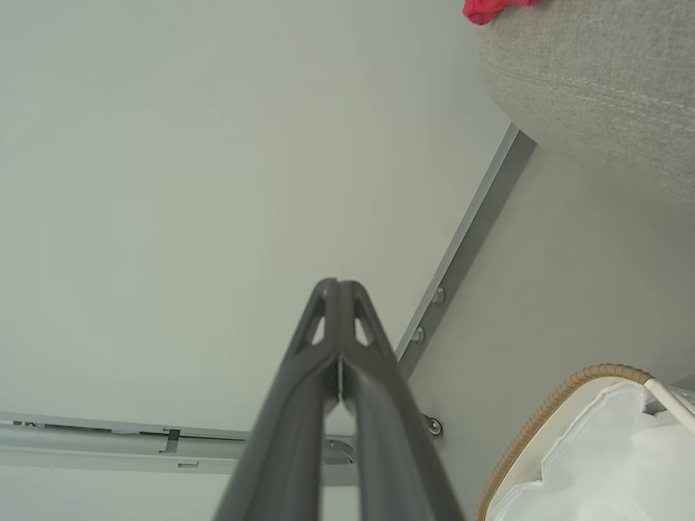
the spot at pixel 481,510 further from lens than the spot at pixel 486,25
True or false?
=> True.
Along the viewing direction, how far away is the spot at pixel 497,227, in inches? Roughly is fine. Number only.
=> 30
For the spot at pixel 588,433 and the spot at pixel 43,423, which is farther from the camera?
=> spot at pixel 43,423
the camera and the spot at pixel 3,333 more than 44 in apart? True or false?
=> False.
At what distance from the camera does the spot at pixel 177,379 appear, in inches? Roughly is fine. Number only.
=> 31
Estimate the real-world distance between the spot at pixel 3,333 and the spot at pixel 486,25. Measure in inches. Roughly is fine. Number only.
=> 33
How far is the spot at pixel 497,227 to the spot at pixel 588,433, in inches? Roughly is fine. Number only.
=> 16
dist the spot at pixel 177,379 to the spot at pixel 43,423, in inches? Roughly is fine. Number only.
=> 11
